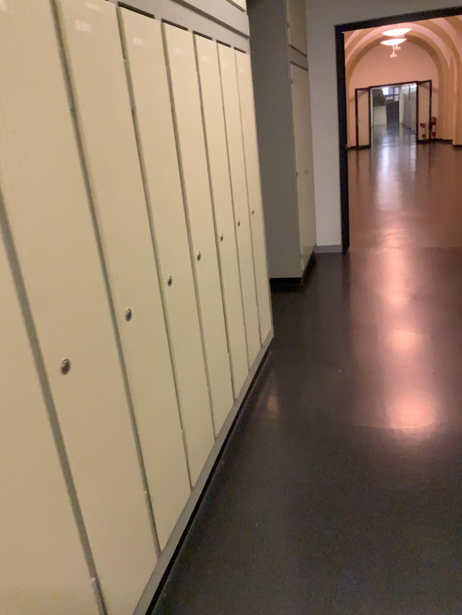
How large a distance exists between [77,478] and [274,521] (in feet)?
3.34

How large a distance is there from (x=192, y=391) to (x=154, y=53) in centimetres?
116

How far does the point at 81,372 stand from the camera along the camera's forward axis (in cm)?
120

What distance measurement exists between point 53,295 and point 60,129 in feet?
1.18

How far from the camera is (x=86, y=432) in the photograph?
3.97ft

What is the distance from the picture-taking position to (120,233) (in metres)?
1.39

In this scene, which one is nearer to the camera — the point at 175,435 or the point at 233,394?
the point at 175,435

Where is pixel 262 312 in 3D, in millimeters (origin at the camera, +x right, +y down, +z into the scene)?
(193, 69, 3074)

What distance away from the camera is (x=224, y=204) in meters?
2.33

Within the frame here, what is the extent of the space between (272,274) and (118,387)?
135 inches

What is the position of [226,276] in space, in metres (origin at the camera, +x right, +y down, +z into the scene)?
(-0.02, -0.11, 2.37)

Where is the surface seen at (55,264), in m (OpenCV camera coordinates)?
(-0.37, -0.08, 1.10)

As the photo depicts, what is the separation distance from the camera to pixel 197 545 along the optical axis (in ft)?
6.11

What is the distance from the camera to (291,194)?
180 inches

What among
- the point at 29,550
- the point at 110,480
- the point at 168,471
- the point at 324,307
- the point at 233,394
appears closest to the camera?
the point at 29,550

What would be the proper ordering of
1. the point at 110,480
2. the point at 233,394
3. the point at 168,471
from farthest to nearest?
the point at 233,394
the point at 168,471
the point at 110,480

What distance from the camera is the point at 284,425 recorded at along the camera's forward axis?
2545 millimetres

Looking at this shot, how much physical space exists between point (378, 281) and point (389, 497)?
279 cm

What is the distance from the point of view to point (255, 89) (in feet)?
13.1

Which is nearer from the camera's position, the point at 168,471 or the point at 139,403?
the point at 139,403

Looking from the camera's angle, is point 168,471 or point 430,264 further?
point 430,264

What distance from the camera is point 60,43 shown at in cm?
112

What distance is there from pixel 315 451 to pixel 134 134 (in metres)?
1.57
